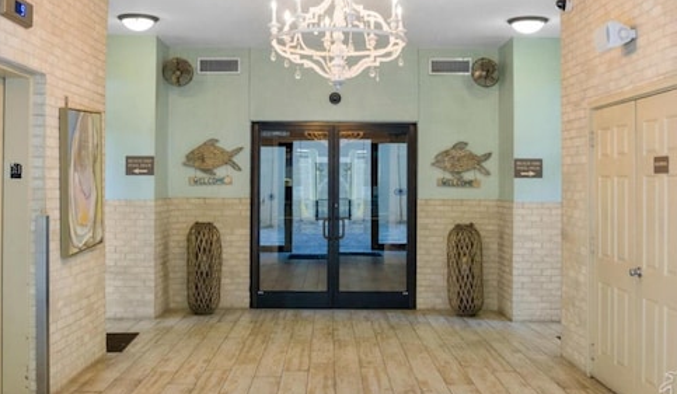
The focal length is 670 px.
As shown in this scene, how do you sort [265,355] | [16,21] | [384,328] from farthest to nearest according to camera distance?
[384,328] → [265,355] → [16,21]

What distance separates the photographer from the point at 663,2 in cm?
417

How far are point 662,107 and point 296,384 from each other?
10.6 feet

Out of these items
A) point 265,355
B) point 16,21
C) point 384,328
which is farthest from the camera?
point 384,328

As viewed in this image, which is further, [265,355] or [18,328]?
[265,355]

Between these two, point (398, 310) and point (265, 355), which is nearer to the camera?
point (265, 355)

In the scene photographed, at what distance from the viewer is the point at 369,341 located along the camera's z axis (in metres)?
6.56

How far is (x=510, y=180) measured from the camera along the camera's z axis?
300 inches

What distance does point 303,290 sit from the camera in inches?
323

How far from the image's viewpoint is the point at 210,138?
26.6 feet

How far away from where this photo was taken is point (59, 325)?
4896mm

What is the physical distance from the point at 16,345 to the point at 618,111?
458cm

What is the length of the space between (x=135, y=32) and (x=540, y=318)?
217 inches

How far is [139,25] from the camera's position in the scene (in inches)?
261

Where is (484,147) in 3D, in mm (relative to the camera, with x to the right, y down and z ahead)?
(1769, -597, 8152)

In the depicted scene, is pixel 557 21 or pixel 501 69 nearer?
pixel 557 21

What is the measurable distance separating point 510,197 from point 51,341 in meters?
5.01

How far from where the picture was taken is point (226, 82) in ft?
26.6

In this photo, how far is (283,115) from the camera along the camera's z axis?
26.6 ft

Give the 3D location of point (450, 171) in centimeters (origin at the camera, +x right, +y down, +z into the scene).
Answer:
(136, -31, 814)

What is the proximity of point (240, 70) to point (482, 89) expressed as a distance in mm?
2951

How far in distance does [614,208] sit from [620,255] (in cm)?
35

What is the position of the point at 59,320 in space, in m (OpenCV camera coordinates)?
(-2.03, 0.90, 4.89)
